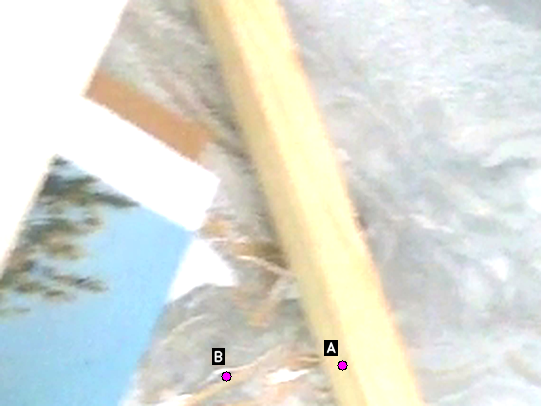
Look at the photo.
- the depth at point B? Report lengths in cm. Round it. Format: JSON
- {"estimate_cm": 18}
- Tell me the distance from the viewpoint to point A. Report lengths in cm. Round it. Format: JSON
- {"estimate_cm": 18}
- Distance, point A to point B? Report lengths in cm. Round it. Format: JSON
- {"estimate_cm": 3}
